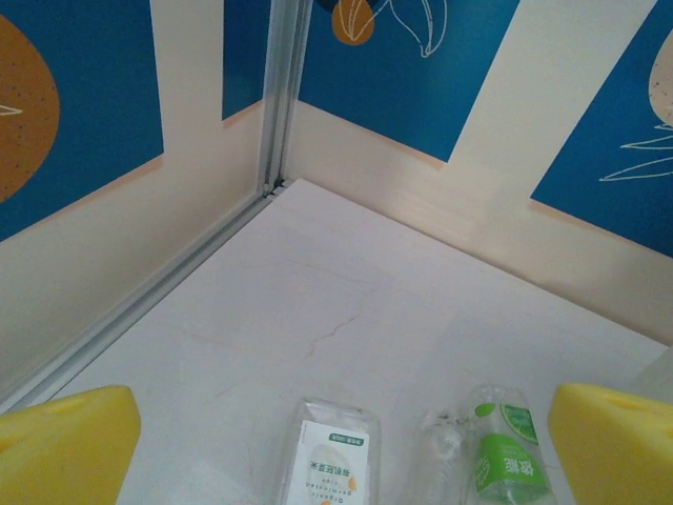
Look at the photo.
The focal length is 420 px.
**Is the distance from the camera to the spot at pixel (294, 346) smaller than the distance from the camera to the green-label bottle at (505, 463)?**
no

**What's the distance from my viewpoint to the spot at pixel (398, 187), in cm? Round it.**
approximately 65 cm

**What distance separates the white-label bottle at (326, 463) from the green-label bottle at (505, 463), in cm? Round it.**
approximately 16 cm

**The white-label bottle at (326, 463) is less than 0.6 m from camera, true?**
yes

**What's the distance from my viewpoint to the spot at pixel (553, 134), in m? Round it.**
approximately 0.52 m

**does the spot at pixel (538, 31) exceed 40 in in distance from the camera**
no

